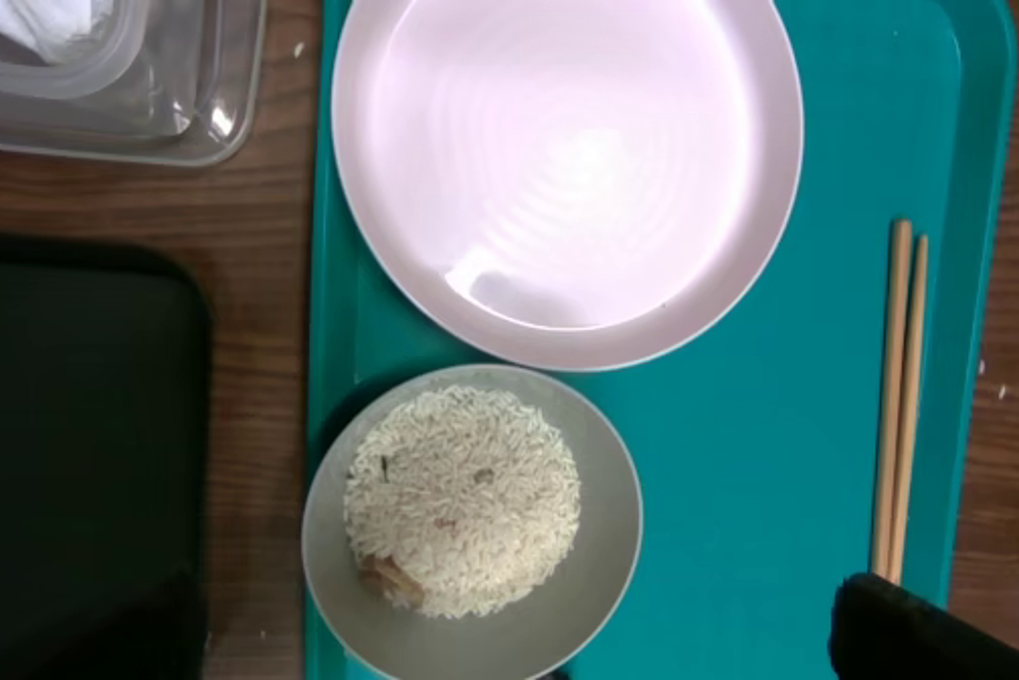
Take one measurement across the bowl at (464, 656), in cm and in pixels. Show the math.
Actual size ≈ 12.1 cm
Opposite edges: (302, 529), (641, 529)
Size in the image = 641 − 302 = 339 px
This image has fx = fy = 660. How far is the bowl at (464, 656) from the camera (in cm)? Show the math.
Depth = focal length × actual size / size in the image = 660 × 12.1 / 339 = 23.6 cm
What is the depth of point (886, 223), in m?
0.305
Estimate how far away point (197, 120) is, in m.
0.235
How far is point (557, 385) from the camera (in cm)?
22.9
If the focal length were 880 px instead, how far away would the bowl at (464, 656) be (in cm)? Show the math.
Depth = focal length × actual size / size in the image = 880 × 12.1 / 339 = 31.4 cm
